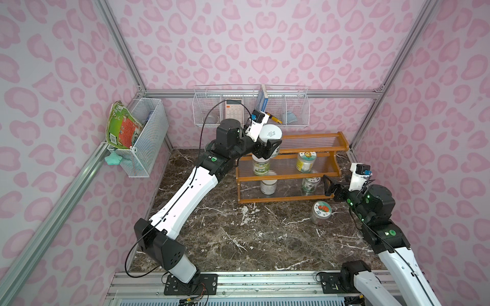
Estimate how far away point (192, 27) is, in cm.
77.7
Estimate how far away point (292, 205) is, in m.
0.97
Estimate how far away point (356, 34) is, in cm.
79.8
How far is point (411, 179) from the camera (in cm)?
83.8
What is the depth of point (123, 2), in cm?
71.1
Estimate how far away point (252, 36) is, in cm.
80.9
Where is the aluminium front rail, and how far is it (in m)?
(295, 288), 0.741 m
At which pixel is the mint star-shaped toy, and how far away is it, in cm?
(113, 158), 63.9 cm
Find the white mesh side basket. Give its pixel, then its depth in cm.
(138, 161), 74.2 cm
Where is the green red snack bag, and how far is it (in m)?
(123, 130), 0.755 m
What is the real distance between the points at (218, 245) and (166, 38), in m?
0.92
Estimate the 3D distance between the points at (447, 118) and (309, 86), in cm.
54.7
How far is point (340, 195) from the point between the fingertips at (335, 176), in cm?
10.7
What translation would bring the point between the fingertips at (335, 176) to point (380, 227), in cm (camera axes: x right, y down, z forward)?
3.4, 12.4, -20.3
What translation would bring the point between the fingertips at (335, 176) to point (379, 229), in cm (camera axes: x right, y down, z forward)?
2.5, 12.7, -20.9
